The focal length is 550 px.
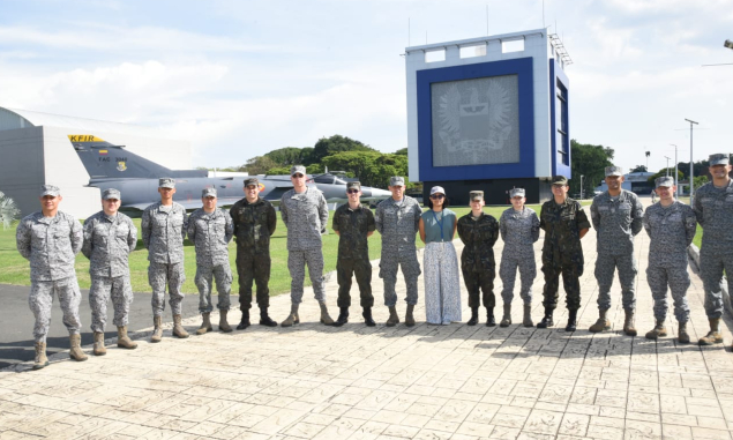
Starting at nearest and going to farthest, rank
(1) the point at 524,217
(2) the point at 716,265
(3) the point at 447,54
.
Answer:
(2) the point at 716,265, (1) the point at 524,217, (3) the point at 447,54

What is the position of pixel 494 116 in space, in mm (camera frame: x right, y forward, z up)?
(12755, 54637, 10339)

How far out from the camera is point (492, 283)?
7.18 metres

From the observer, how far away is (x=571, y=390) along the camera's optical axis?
4716mm

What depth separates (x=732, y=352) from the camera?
566 cm

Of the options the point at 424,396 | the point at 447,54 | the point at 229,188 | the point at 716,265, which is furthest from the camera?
the point at 447,54

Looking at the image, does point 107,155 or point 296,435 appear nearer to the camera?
point 296,435

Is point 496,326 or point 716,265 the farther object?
point 496,326

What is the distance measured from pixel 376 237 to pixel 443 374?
15877 millimetres

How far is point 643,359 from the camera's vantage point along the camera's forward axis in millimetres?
5529

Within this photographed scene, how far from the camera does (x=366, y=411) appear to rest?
4419mm

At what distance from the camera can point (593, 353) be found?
5797 mm

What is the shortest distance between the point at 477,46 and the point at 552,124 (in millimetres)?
11161

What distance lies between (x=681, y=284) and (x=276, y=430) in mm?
4666

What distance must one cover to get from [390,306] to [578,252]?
2.51m

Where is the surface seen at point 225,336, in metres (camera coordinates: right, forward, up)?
(-1.80, 7.16, -1.49)

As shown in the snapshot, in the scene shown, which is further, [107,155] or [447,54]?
[447,54]

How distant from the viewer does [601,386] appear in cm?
481

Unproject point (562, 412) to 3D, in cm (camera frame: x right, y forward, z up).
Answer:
(152, 425, -149)

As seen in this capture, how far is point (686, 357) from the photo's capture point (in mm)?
5548

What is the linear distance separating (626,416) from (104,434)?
392 cm

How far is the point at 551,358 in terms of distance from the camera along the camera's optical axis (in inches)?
223

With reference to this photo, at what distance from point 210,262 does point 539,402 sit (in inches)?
177
